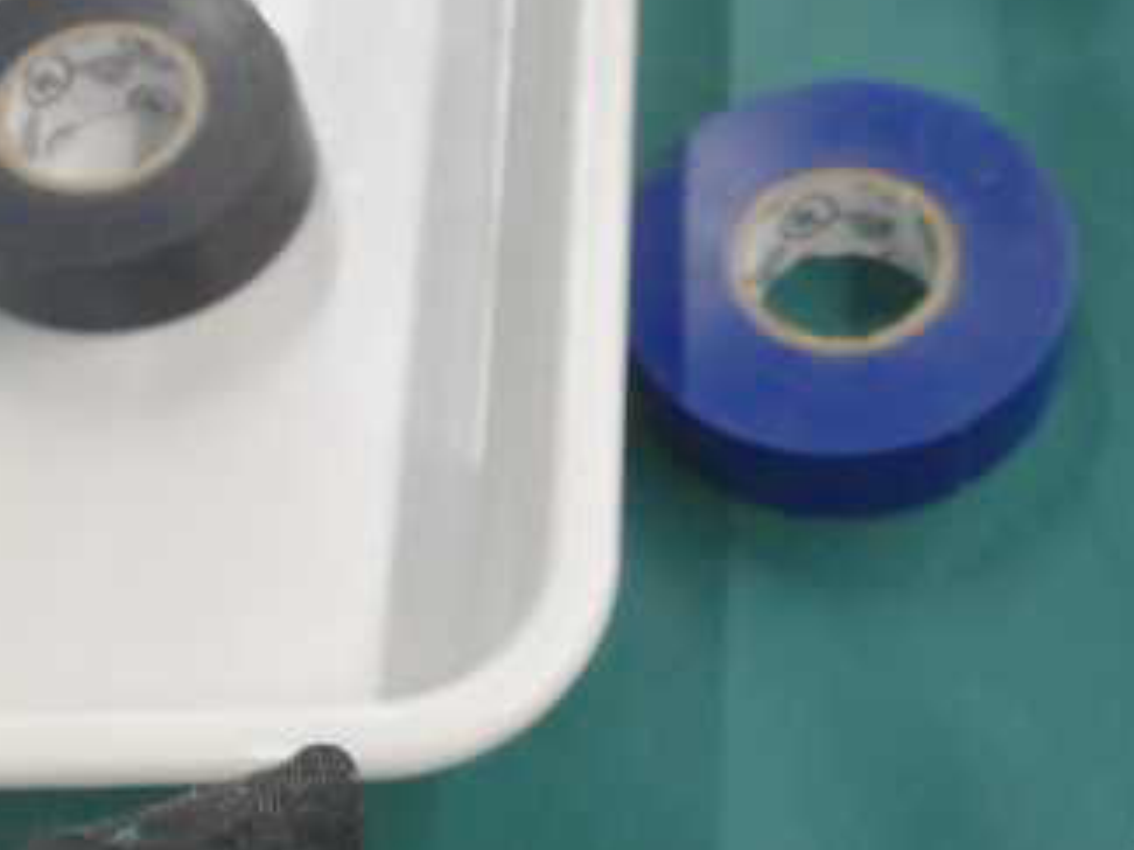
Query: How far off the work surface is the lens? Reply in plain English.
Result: It's 304 millimetres up.
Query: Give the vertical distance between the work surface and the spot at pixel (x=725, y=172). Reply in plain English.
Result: Its height is 17 millimetres.
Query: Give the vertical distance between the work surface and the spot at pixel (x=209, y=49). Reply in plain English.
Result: It's 25 millimetres up.
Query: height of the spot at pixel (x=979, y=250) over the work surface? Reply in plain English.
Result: It's 18 millimetres up.
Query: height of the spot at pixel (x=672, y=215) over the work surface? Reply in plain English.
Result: Its height is 17 millimetres.
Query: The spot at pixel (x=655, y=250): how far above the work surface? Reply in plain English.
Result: Its height is 17 millimetres.
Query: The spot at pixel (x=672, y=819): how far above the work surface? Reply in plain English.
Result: Its height is 0 millimetres.
